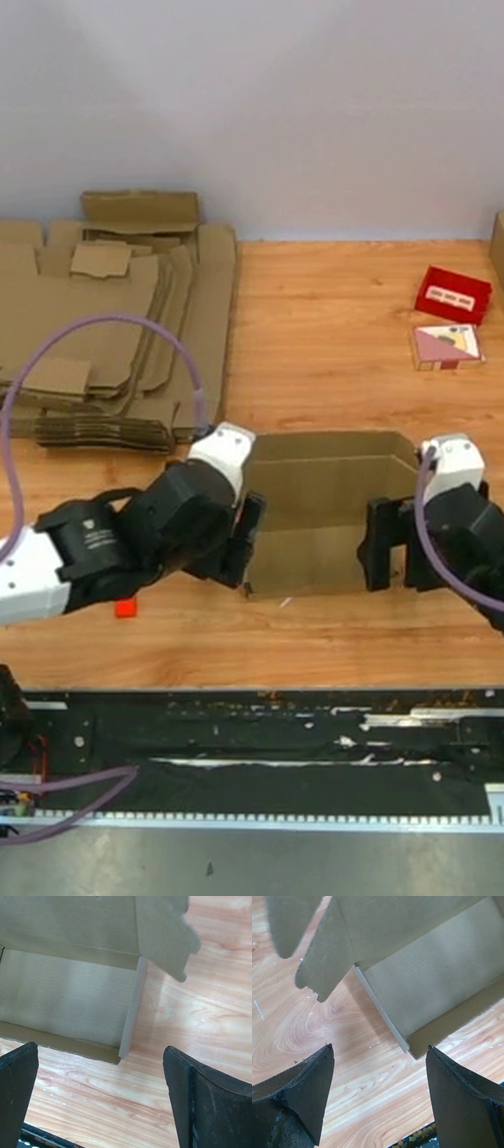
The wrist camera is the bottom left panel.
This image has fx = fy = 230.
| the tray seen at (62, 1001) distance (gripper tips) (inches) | 4.9 |
